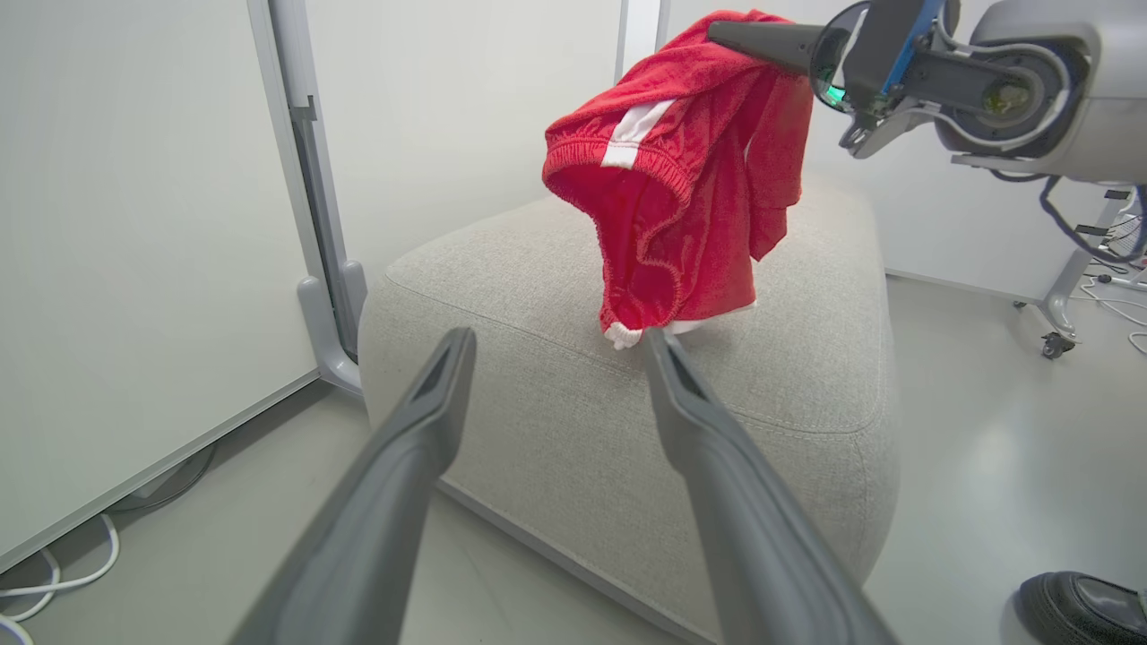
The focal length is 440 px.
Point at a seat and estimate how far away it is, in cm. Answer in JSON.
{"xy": [555, 422], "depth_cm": 37.6}
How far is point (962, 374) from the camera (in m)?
0.938
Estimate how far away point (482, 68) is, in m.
0.901
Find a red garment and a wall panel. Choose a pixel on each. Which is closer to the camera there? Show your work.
Red garment: at (681, 207), depth ≈ 26.6 cm
Wall panel: at (133, 268), depth ≈ 48.4 cm
Comparison: 26.6 < 48.4
Closer: red garment
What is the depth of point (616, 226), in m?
0.299
